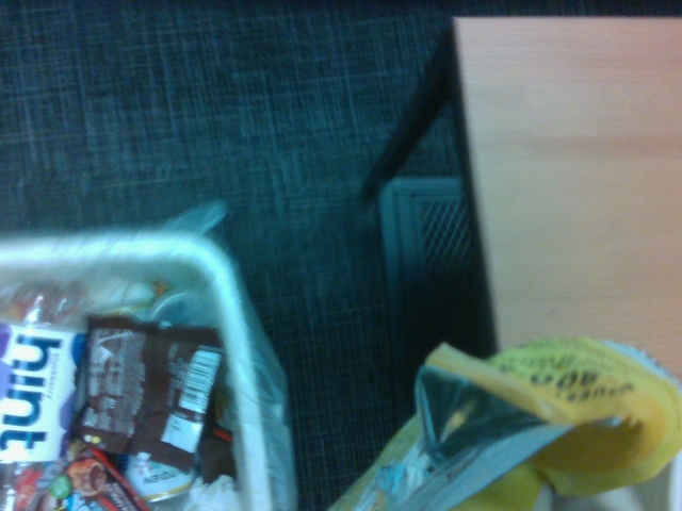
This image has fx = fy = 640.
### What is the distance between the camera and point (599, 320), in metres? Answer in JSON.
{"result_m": 0.410}

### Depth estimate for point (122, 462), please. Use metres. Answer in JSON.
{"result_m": 0.465}

